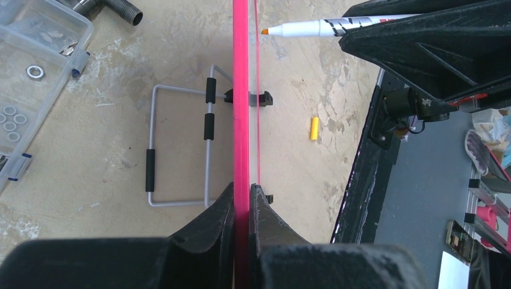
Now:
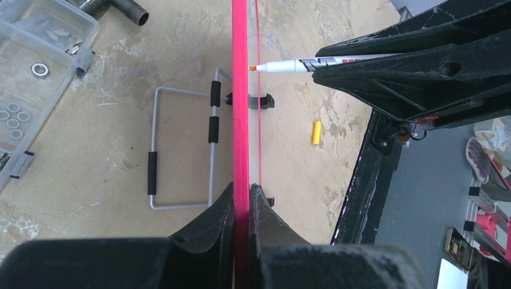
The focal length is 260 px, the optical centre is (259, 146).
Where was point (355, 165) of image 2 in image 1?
[354, 160]
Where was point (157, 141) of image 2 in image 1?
[155, 141]
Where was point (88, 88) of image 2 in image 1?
[84, 89]
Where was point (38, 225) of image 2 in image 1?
[38, 227]
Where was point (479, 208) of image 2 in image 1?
[479, 200]
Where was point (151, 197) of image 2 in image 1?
[149, 195]
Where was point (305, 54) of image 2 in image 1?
[301, 50]
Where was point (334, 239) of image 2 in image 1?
[334, 235]
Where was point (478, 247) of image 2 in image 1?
[479, 239]
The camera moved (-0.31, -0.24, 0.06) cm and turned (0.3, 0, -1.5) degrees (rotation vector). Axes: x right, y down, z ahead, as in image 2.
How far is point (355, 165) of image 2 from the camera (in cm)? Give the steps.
Same point in image 1: (354, 160)
Lens distortion: small
Without the rotation = (354, 160) rotated by (-0.3, 0, 1.5) degrees = (354, 164)
Disparity in x = 354 − 355 = -1 px, too small to triangulate
Depth ≈ 53.0 cm
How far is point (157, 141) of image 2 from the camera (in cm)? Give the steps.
Same point in image 1: (155, 141)
Lens distortion: small
Without the rotation = (155, 141) rotated by (-0.3, 0, 1.5) degrees = (155, 140)
Disparity in x = 155 − 157 = -2 px, too small to triangulate
Depth ≈ 32.4 cm
